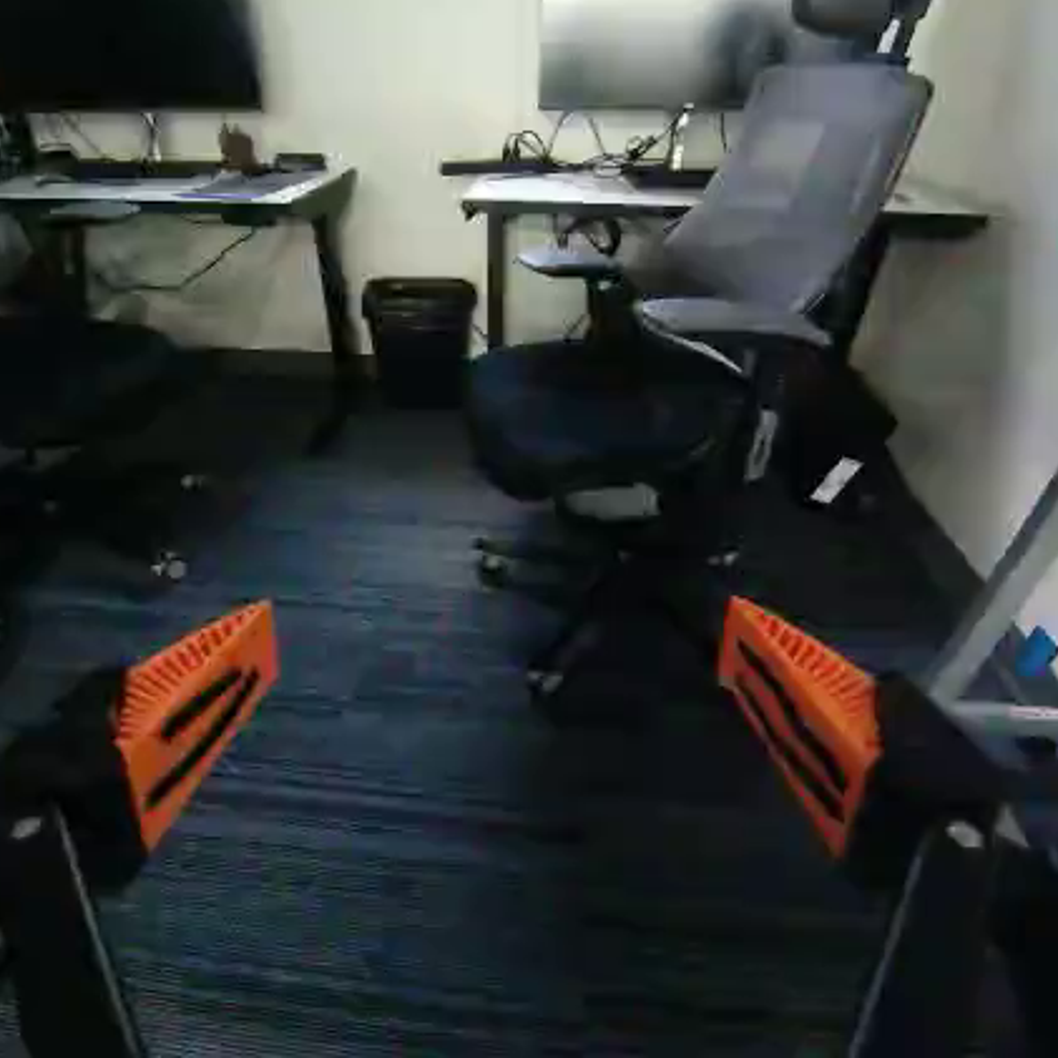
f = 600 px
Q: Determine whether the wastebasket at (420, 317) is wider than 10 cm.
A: yes
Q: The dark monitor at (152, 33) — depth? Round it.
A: 165 cm
